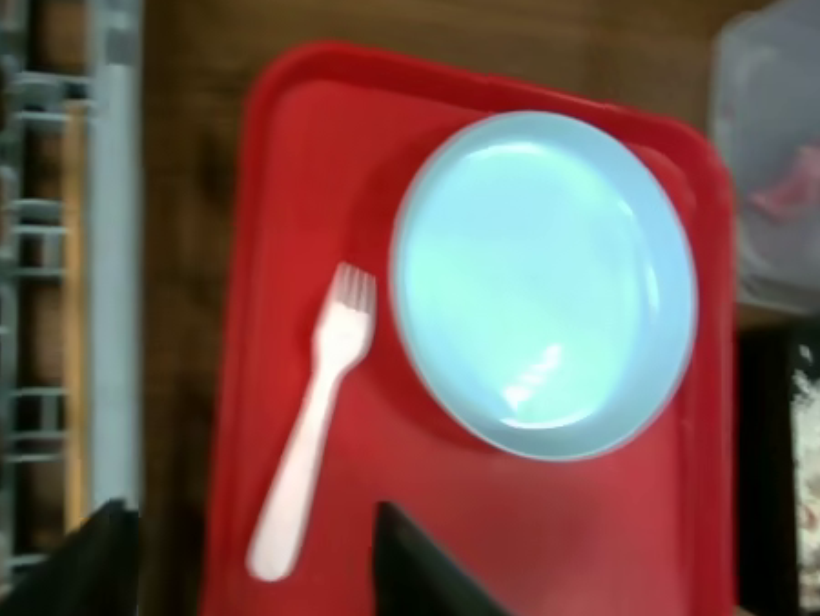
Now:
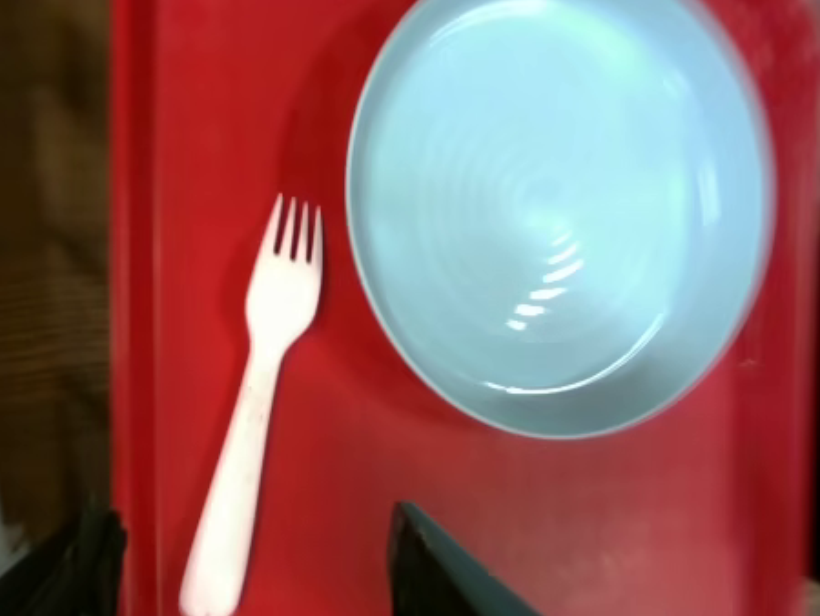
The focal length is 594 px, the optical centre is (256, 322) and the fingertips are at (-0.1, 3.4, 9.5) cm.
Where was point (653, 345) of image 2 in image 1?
[613, 399]
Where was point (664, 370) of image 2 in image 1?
[620, 417]
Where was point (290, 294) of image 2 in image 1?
[345, 334]
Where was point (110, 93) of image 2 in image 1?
[231, 182]
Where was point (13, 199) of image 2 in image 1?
[158, 249]
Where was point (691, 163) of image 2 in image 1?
[639, 269]
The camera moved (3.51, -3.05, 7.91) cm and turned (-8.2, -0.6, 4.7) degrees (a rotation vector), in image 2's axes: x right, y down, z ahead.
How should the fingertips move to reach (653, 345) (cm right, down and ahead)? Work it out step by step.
Same point in image 1: (613, 399)
Lens distortion: small
With the camera's turn undone = (613, 399) rotated by (8.2, 0.6, -4.7) degrees = (621, 284)
Shift in y = 284 − 345 = -61 px
Pixels from centre = 284 − 322 = -38 px
Depth = (focal length × move down − pixels from centre × move ahead) ÷ shift = (594 × (-3.05) − (-38) × 7.91) ÷ (-61) = (-1811.7 − (-300.58)) ÷ (-61) = -1511.12 ÷ (-61) = 24.8 cm
Right of the camera ≈ 16.8 cm
Down from the camera ≈ 1.0 cm
Offset = (right, down, depth) − fingertips = (16.8, 1.0, 24.8) − (-0.1, 3.4, 9.5) = (16.9, -2.4, 15.3) cm
Between the fingers? no
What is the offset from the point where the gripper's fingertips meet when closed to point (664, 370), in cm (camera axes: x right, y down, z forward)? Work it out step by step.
Same point in image 1: (620, 417)
Lens distortion: small
With the camera's turn undone = (620, 417) rotated by (8.2, 0.6, -4.7) degrees = (628, 301)
Shift in y = 301 − 370 = -69 px
Pixels from centre = 301 − 322 = -21 px
Depth = (focal length × move down − pixels from centre × move ahead) ÷ shift = (594 × (-3.05) − (-21) × 7.91) ÷ (-69) = (-1811.7 − (-166.11)) ÷ (-69) = -1645.59 ÷ (-69) = 23.8 cm
Right of the camera ≈ 16.6 cm
Down from the camera ≈ 2.0 cm
Offset = (right, down, depth) − fingertips = (16.6, 2.0, 23.8) − (-0.1, 3.4, 9.5) = (16.7, -1.4, 14.3) cm
Between the fingers? no
